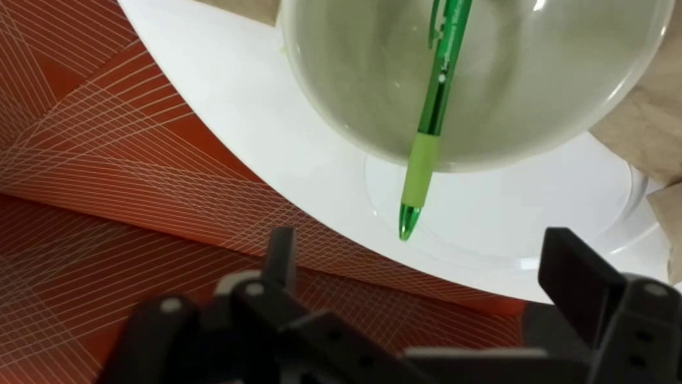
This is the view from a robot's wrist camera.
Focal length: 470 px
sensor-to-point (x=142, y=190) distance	0.817 meters
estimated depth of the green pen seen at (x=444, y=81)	0.190 meters
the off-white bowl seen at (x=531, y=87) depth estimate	0.202 meters
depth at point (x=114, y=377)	0.086 meters
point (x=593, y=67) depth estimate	0.181 meters
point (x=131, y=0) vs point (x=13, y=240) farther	point (x=13, y=240)
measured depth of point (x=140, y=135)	0.718 meters
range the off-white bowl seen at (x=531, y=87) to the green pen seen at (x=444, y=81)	0.041 meters
